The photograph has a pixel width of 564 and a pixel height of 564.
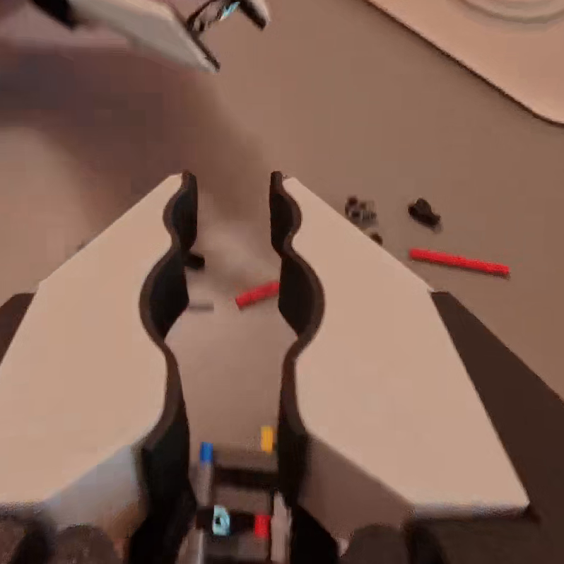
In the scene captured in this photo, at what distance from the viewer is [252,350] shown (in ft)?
0.892

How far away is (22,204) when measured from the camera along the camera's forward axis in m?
0.305

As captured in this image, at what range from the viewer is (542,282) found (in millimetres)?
291

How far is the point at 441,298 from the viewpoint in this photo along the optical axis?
97 mm

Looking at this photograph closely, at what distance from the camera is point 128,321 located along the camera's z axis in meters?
0.087

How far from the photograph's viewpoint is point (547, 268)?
0.294 m

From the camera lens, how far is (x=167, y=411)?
7.4 centimetres

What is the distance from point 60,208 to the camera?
0.304 metres

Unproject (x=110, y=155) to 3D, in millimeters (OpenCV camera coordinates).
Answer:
(-102, -76, 321)

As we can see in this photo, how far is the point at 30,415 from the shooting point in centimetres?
7.2
